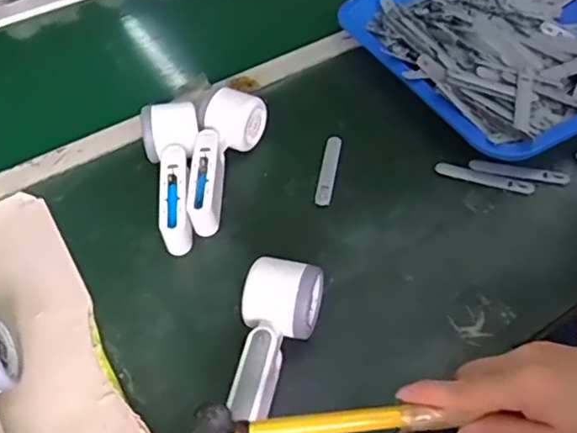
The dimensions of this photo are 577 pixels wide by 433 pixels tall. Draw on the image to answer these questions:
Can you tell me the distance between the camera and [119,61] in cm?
103.6

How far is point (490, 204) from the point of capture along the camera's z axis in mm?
569

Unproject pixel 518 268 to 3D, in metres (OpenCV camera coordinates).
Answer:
(0.203, 0.046, 0.519)

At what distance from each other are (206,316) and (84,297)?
11.1 cm

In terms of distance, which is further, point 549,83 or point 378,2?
point 378,2

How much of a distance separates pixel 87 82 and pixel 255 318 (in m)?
0.68

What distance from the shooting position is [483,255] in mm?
527

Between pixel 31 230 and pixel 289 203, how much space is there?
24.9 centimetres

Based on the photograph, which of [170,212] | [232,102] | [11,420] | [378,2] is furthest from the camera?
[378,2]

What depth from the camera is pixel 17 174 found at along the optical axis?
0.63 metres

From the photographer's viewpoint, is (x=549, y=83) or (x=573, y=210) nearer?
(x=573, y=210)

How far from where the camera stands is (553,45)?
0.68 meters

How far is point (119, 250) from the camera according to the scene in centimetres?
56.1

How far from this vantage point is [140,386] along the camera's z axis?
1.555 ft

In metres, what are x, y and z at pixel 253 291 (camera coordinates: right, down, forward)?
(-0.027, 0.059, 0.472)

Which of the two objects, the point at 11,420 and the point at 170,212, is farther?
the point at 170,212

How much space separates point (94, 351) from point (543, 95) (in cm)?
49.9

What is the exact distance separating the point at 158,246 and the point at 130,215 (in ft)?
0.17

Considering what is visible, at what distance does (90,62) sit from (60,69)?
0.05 meters

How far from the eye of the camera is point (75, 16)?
0.97 metres

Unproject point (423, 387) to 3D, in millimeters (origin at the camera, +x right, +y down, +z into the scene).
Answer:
(86, 109, 380)

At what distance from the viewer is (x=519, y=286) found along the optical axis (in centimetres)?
50.6

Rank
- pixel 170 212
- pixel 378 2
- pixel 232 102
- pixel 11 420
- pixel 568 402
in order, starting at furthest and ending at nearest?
pixel 378 2 > pixel 232 102 > pixel 170 212 > pixel 11 420 > pixel 568 402
